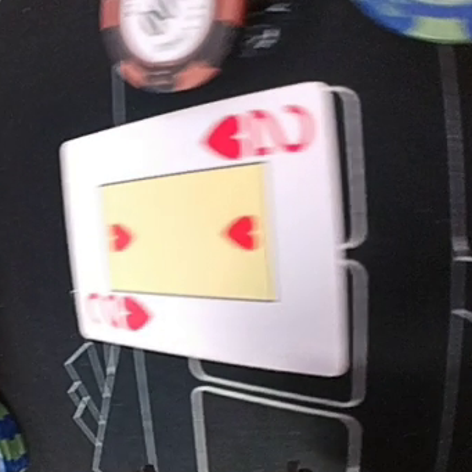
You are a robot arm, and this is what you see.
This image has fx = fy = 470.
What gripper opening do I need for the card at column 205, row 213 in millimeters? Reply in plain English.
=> For the card at column 205, row 213, the width is 63 millimeters.
